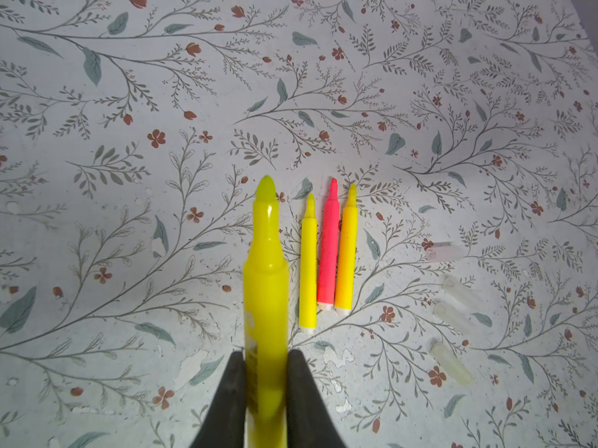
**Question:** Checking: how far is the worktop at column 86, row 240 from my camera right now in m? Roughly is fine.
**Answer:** 0.19 m

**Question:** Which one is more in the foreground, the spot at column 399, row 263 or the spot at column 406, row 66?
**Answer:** the spot at column 399, row 263

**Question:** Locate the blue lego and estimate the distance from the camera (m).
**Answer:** not in view

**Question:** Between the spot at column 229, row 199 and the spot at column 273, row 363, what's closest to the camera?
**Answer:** the spot at column 273, row 363

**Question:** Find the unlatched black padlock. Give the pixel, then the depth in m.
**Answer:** not in frame

